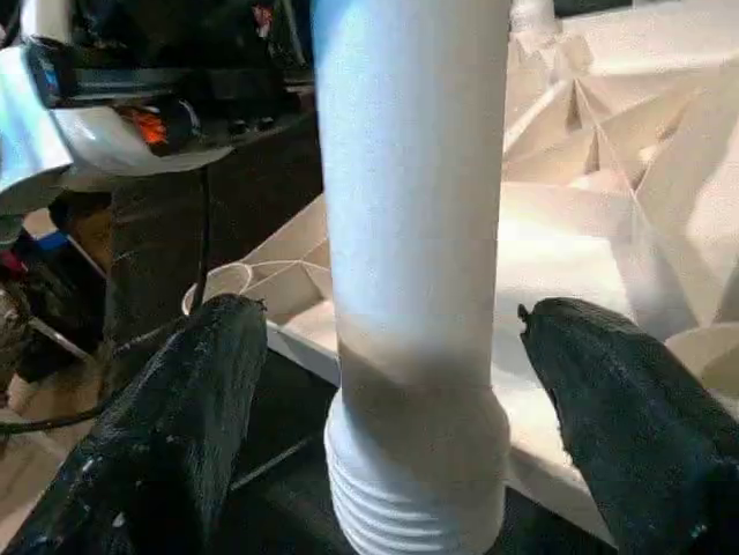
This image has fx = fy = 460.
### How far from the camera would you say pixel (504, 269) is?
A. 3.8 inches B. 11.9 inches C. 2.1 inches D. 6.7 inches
B

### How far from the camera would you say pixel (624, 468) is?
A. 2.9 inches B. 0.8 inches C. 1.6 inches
A

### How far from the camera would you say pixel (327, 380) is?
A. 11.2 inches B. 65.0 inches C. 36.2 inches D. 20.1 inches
A

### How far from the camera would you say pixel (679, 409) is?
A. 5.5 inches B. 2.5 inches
B

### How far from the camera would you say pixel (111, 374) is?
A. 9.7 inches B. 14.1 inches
B

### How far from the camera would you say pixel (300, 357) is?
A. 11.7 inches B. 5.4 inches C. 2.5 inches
A

